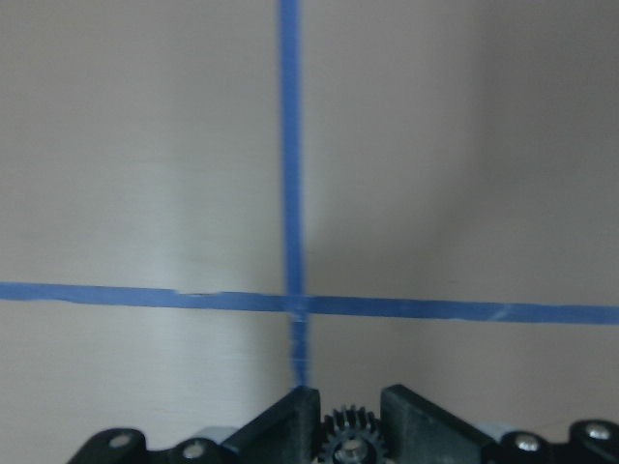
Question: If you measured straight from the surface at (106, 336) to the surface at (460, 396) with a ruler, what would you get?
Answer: 193mm

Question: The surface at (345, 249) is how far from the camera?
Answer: 228mm

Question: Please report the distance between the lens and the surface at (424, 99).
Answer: 213mm

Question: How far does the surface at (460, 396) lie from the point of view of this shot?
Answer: 237mm

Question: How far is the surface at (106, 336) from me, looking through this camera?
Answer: 244mm

